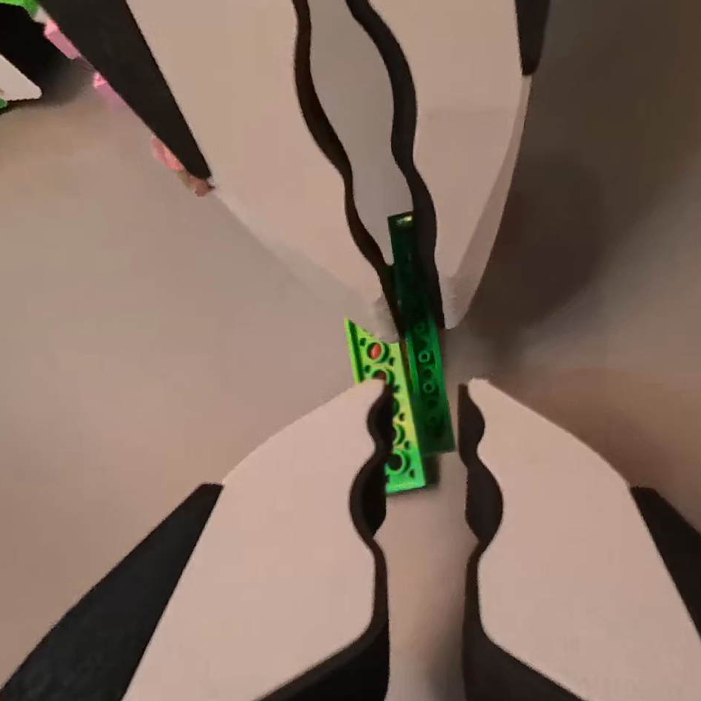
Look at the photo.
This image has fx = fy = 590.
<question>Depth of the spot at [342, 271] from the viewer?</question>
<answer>13.1 cm</answer>
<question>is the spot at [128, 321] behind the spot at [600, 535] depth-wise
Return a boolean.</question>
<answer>True</answer>
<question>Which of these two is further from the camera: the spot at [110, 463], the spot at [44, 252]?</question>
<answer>The spot at [44, 252]</answer>
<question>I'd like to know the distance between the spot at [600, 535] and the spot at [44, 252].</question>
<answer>28.4 cm</answer>
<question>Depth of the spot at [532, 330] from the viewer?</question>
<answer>16.5 cm</answer>
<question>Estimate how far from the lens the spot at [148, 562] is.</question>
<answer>8.1 cm</answer>
